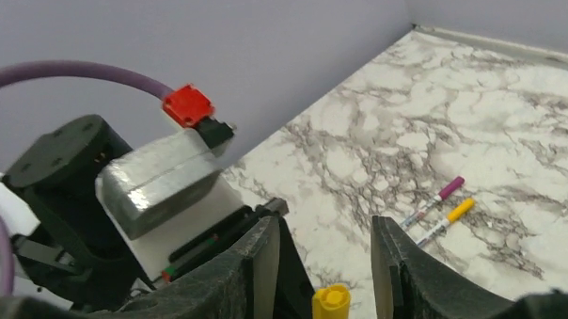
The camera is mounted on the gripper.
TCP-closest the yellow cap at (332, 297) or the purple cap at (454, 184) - The yellow cap
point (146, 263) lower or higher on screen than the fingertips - Lower
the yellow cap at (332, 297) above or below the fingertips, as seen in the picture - Below
